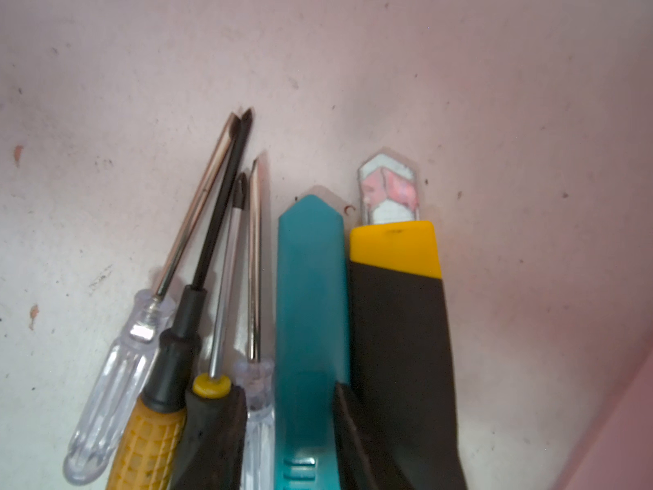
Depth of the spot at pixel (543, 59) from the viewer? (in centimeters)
~10.7 centimeters
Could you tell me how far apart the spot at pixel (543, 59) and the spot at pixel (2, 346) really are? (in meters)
~0.240 meters
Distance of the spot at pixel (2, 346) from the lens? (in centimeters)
~10.1 centimeters
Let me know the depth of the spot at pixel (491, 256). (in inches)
~4.4 inches
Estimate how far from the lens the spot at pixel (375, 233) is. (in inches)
~3.9 inches
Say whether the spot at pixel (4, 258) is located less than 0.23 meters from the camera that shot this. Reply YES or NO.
YES
